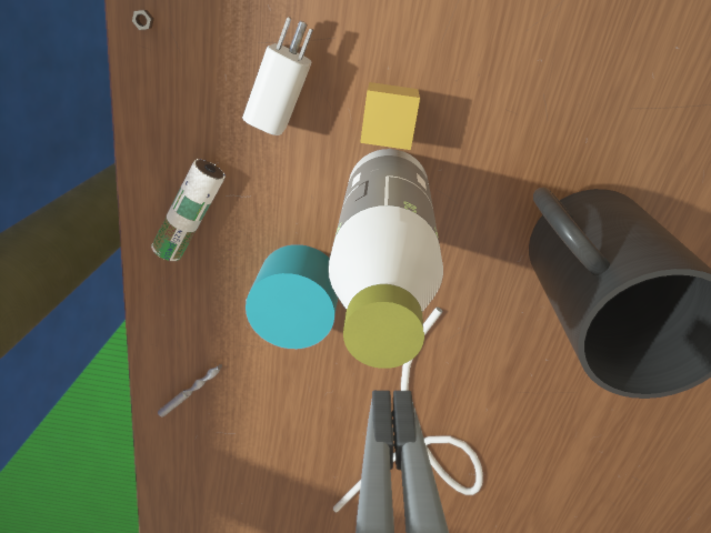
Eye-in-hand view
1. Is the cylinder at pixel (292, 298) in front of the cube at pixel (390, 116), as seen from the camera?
No.
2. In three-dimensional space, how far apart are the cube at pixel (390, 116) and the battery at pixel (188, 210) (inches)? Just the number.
5.6
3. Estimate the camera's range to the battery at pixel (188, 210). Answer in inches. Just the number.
13.0
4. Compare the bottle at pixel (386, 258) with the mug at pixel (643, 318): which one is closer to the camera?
bottle
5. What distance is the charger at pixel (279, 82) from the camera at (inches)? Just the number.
11.1
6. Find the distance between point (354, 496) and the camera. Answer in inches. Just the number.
18.8
